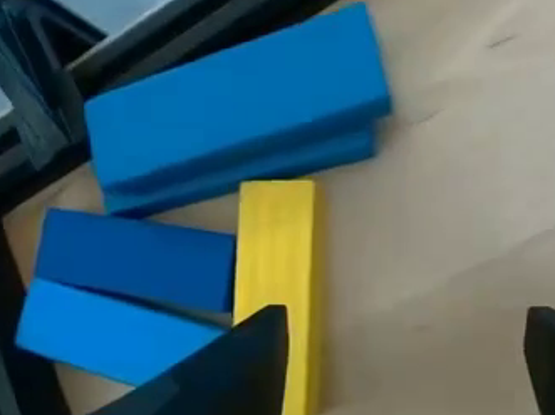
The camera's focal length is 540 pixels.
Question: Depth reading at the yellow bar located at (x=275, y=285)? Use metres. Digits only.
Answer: 0.161

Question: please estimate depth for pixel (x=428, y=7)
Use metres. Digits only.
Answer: 0.172

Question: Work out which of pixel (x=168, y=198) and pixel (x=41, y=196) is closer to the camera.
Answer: pixel (x=168, y=198)

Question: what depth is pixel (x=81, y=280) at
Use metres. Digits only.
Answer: 0.185

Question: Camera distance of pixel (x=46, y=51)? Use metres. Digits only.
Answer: 0.192

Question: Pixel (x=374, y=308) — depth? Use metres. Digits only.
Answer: 0.164

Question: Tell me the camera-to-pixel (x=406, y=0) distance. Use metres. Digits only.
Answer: 0.175

